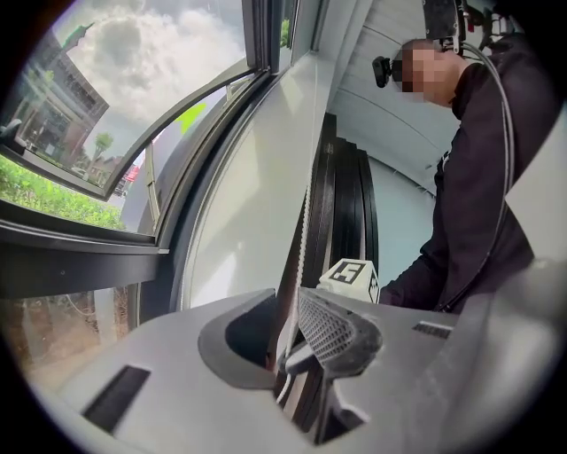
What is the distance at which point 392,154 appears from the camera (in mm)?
1484

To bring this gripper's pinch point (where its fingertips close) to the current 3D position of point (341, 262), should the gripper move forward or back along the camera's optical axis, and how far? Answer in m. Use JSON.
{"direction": "forward", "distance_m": 0.125}

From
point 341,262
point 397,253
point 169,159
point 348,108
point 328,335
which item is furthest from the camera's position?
point 397,253

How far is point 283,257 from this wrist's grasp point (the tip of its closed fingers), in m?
0.205

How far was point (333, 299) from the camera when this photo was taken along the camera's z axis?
8.3 cm

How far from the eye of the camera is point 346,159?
1.907 ft

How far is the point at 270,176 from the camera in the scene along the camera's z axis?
0.347 m

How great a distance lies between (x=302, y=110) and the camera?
0.407 metres

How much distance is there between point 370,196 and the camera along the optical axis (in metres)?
0.555

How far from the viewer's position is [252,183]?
1.113 ft

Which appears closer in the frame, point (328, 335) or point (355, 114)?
point (328, 335)

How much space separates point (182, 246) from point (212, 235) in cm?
7.8

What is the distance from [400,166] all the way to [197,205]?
249.5cm

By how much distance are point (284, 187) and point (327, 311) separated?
0.314m

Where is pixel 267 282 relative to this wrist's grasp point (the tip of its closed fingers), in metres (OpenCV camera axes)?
(-0.047, 0.080, 0.191)

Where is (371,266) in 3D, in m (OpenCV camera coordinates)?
(0.135, 0.063, 0.182)

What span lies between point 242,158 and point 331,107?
1.648 metres

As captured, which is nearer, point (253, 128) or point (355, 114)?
point (253, 128)

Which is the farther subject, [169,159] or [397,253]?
[397,253]

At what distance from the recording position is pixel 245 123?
369 millimetres

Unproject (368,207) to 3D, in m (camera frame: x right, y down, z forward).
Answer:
(0.383, -0.087, 0.545)

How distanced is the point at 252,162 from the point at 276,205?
0.145m

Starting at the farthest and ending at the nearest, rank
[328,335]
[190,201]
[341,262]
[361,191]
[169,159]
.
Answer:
[361,191] → [169,159] → [190,201] → [341,262] → [328,335]

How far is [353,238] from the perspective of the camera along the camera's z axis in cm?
51.1

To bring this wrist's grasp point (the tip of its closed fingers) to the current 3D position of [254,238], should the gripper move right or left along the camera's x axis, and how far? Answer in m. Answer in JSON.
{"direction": "left", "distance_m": 0.080}

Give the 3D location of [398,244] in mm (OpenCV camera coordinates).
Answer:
(1525, 243, 1469)

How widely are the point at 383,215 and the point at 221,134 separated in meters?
1.913
